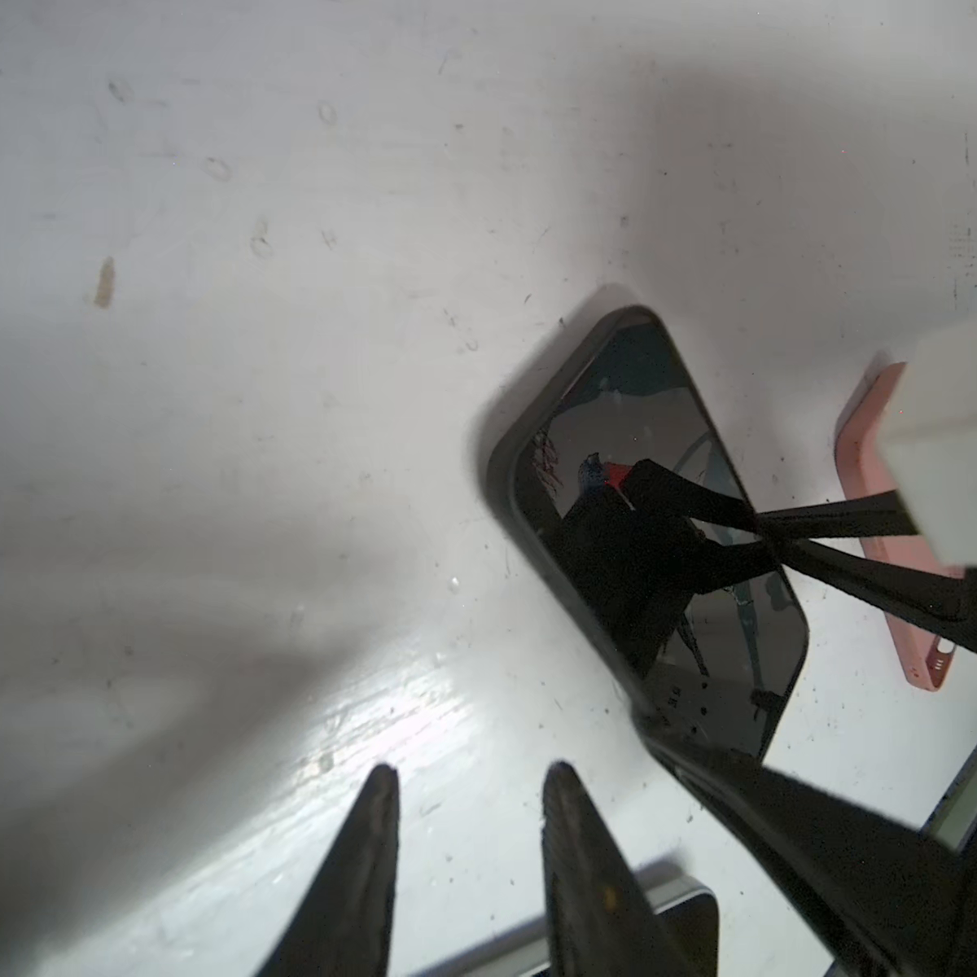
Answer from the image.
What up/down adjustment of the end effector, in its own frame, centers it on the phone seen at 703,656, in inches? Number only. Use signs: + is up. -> -1.5
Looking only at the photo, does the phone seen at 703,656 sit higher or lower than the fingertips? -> higher
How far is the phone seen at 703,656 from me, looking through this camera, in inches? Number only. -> 6.8
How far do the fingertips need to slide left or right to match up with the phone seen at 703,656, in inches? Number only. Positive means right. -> 3.0
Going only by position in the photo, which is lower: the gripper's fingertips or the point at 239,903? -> the point at 239,903
